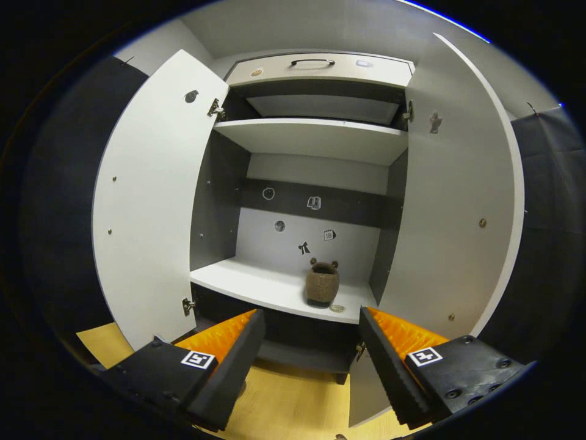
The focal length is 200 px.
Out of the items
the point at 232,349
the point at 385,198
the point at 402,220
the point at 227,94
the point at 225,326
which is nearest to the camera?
the point at 232,349

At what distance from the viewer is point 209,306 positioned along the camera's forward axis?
0.540 meters

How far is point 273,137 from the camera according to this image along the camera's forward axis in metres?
0.499

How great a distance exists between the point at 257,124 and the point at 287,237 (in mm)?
425

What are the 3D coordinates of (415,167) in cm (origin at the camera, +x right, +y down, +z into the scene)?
(21.6, -10.9, 28.4)

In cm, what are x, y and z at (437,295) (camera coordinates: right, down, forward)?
(15.1, 9.0, 14.7)

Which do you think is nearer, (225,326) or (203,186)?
(225,326)

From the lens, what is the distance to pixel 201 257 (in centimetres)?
51.4

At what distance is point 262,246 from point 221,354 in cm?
62.3

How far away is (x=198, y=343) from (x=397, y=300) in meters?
0.288

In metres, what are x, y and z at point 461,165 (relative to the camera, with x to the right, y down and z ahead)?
(0.177, -0.069, 0.140)

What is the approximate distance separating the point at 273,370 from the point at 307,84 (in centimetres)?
94.2

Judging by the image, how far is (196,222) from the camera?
0.473 meters

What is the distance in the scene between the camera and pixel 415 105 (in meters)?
0.260

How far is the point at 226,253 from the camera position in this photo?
0.654m

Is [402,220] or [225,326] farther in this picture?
[402,220]

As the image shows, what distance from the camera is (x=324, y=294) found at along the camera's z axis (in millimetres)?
409

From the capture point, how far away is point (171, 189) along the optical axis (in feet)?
1.174

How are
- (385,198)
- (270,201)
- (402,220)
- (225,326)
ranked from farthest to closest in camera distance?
1. (270,201)
2. (385,198)
3. (402,220)
4. (225,326)

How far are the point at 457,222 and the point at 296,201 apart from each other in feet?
1.791

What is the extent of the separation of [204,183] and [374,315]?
1.656 feet

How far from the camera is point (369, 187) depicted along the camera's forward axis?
602 mm

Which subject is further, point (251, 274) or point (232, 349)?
point (251, 274)
